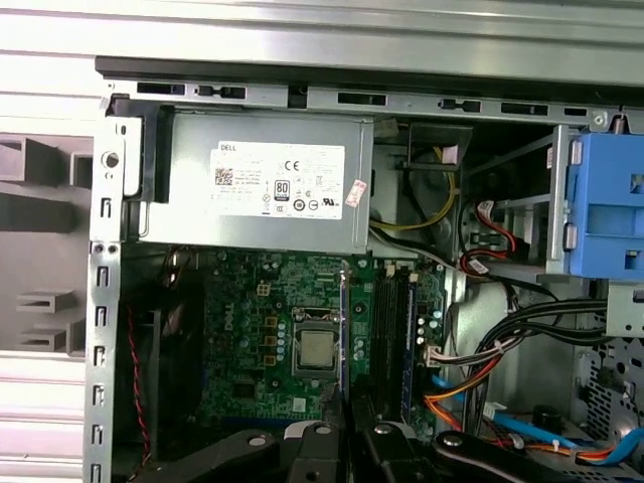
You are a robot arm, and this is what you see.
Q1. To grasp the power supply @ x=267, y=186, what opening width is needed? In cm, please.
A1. 8 centimeters

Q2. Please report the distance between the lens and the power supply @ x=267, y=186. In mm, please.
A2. 231 millimeters

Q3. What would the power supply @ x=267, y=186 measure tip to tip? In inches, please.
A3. 4 inches

